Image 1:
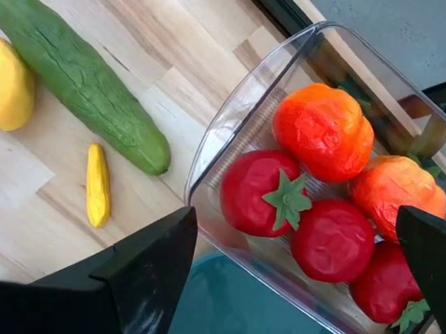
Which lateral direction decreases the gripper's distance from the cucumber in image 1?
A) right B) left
B)
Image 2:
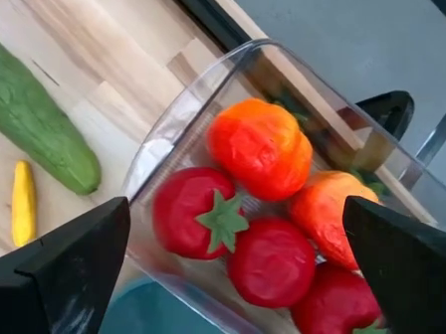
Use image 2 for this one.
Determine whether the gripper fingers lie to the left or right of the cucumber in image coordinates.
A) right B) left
A)
